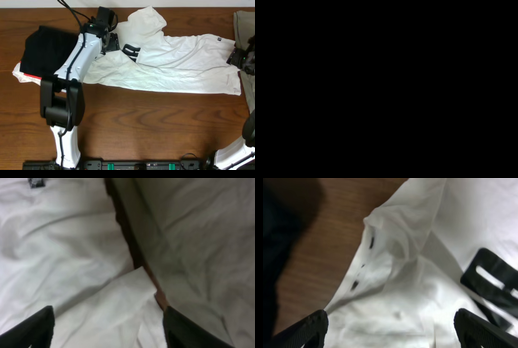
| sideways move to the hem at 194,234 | Right 9.0 centimetres |
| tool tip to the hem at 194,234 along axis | 8.5 centimetres |
